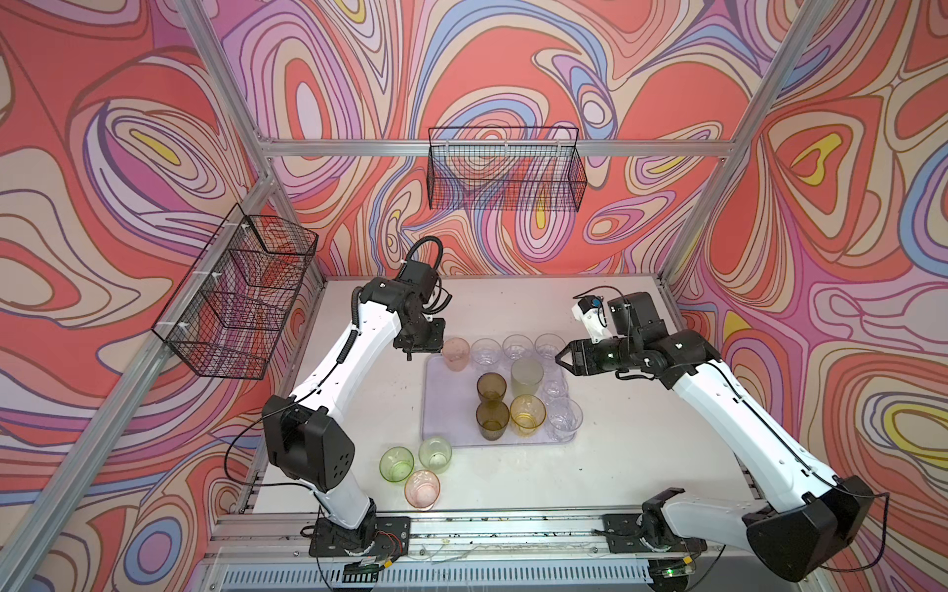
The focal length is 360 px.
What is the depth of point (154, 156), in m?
0.632
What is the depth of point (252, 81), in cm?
80.4
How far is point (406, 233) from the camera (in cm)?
114.2
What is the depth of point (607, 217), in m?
1.104
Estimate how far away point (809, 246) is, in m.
0.721
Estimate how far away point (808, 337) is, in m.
0.733
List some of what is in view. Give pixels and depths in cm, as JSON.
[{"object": "clear glass", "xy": [486, 352], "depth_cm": 99.3}, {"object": "yellow glass", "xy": [528, 413], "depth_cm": 90.6}, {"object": "pale green glass front", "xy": [528, 373], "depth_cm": 87.5}, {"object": "green glass", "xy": [397, 463], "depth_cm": 83.8}, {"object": "small clear glass", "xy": [555, 388], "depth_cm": 93.1}, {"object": "clear glass", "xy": [546, 346], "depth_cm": 98.6}]
